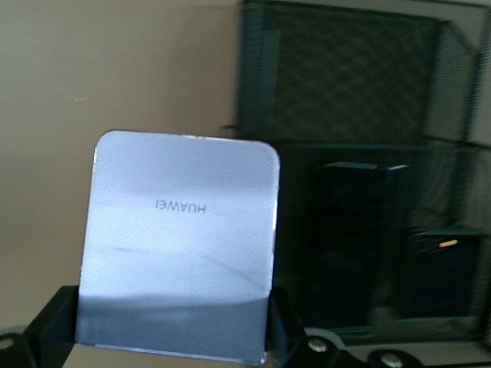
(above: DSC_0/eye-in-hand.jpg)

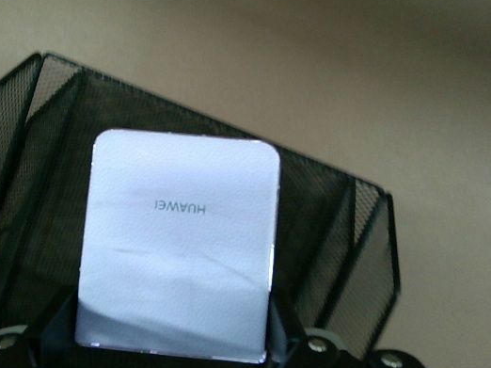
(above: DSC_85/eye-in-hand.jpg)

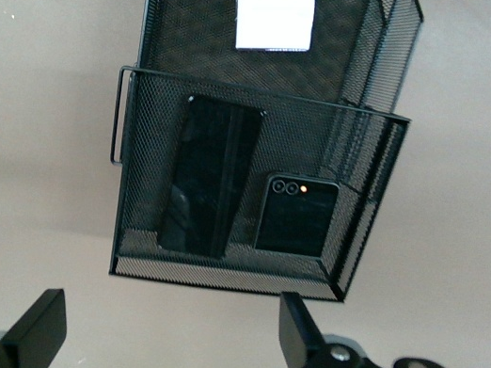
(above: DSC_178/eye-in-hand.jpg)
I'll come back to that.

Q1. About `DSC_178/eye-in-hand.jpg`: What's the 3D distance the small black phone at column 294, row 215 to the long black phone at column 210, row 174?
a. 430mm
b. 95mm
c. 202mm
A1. b

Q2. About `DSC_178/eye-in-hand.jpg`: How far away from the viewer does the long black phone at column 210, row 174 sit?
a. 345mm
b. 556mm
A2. a

